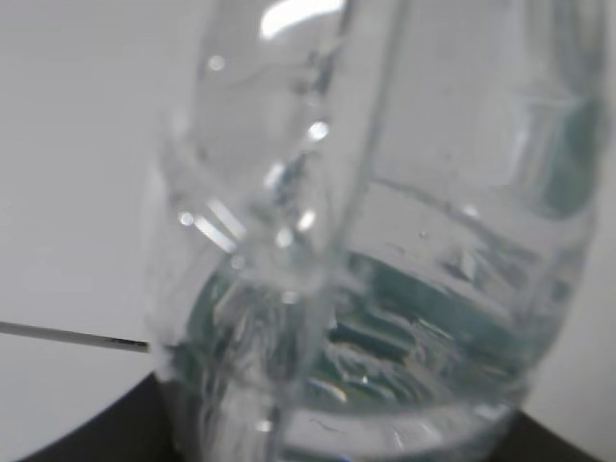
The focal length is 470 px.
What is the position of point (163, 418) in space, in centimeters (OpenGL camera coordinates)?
(-2.3, -3.2, -7.5)

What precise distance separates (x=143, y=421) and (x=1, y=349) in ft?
1.020

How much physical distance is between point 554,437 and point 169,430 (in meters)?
0.059

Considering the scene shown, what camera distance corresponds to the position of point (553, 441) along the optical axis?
0.072 metres

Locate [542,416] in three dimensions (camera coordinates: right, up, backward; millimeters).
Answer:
(136, -117, -278)

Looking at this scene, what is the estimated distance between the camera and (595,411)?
0.245 metres

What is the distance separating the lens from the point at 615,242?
252mm

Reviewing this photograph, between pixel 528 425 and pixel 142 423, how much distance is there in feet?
0.199

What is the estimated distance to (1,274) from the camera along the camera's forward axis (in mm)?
308

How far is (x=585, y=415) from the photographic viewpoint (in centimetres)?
25.0

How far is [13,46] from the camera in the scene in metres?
0.276

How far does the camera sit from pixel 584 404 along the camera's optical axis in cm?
25.1

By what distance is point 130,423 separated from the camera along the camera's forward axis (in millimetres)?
73
